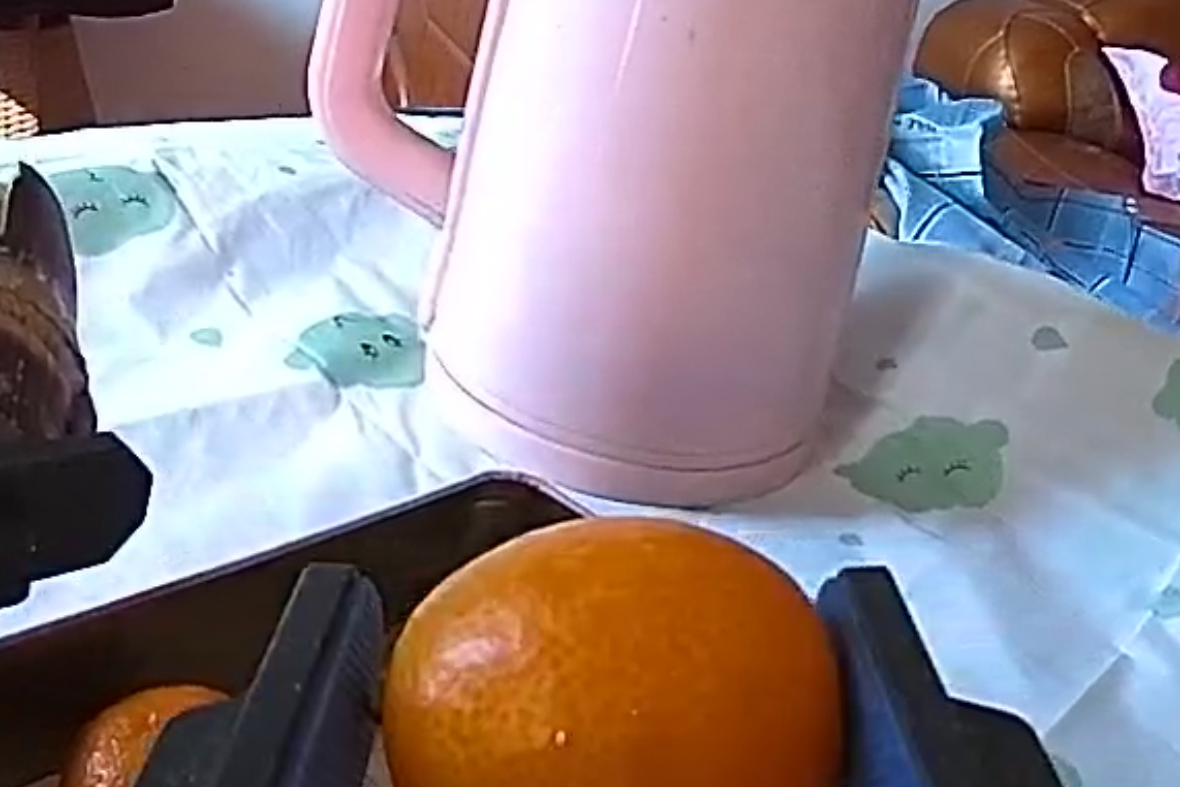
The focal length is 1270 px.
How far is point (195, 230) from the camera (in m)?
0.460
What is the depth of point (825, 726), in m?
0.099
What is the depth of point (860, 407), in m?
0.462
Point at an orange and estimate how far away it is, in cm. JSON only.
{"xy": [612, 701], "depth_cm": 9.5}
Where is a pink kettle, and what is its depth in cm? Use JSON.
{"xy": [647, 205], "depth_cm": 37.1}
